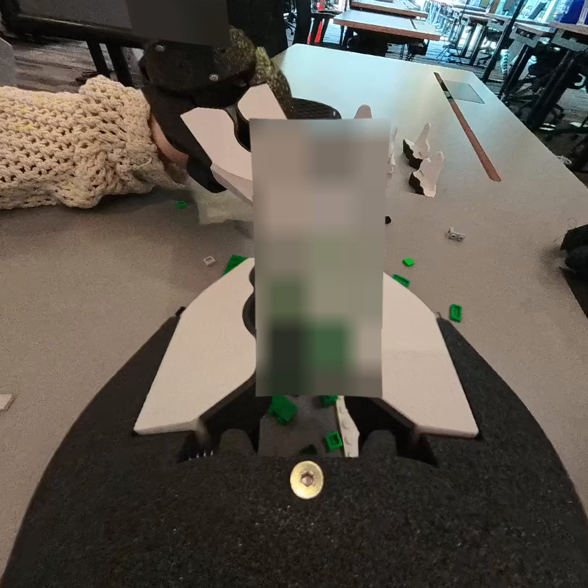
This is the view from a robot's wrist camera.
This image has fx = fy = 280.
what depth is point (583, 244) at
A) 244 mm
B) 468 mm
A)
What's the z-distance of point (89, 268) from the camera?
A) 133 mm
B) 409 mm
C) 717 mm
D) 233 mm
D)
distance from camera to point (91, 375)?
A) 329 mm
B) 605 mm
C) 178 mm
D) 97 mm
C)
Can you tell me whether point (429, 218) or point (518, 492) is closer to the camera?
A) point (518, 492)
B) point (429, 218)
A)
What's the spatial distance between point (583, 244) and point (8, 203)?
A) 519 mm
B) 1175 mm
C) 780 mm
A)
Find out if point (585, 248) is farther than 590 mm from the camera
A) No
B) Yes
A)
Compute the depth of point (8, 203) in camera coordinates.
A) 260 mm
B) 63 mm
C) 128 mm
D) 31 mm
A)
Using depth, how far is point (518, 492) from point (91, 375)?
A) 118 mm
B) 206 mm
B)
